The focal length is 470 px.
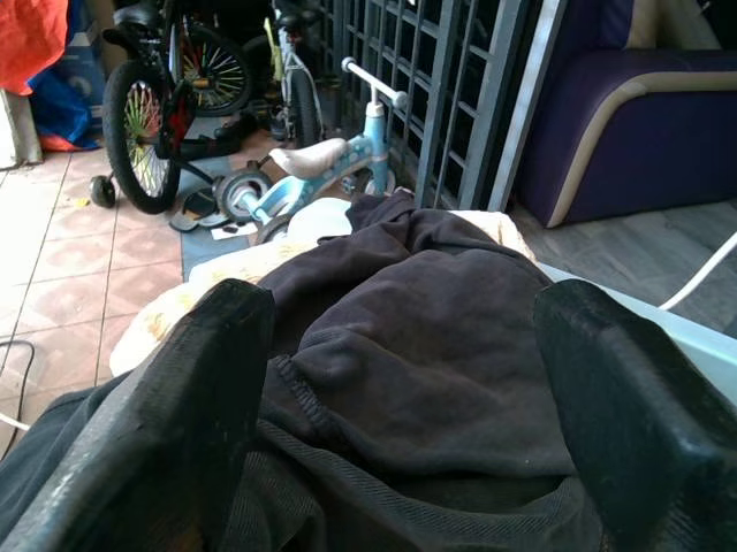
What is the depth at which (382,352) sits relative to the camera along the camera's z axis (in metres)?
0.17

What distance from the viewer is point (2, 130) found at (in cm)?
151.9

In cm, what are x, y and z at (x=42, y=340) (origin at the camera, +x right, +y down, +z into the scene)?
(-73.6, 16.1, 104.1)

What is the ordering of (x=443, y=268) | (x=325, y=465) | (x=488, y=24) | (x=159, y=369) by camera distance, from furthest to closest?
(x=488, y=24) > (x=443, y=268) > (x=325, y=465) > (x=159, y=369)

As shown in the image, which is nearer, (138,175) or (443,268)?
(443,268)

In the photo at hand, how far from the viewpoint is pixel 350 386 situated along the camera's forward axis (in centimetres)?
15.5

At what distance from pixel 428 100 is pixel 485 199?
30.0cm

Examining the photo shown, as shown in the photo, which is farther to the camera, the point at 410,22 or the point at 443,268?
the point at 410,22

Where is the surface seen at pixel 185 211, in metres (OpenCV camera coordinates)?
(-0.543, -0.175, 1.376)

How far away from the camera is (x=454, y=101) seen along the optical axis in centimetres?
114.6

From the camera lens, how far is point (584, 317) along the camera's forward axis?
8.1 cm

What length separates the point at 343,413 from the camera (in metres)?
0.15

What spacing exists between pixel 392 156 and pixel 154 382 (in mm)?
1430

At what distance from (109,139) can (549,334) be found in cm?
131.1

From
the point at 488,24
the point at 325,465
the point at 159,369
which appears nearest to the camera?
the point at 159,369

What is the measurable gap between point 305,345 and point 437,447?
57 millimetres

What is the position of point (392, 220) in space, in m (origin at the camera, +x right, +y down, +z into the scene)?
(0.014, -0.030, 0.277)

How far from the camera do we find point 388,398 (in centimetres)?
15.9

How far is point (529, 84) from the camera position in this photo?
1.06m

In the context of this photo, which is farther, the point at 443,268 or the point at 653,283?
the point at 653,283

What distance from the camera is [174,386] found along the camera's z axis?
0.06 m

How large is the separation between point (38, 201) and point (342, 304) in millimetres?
1626

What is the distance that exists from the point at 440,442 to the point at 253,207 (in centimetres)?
121.7
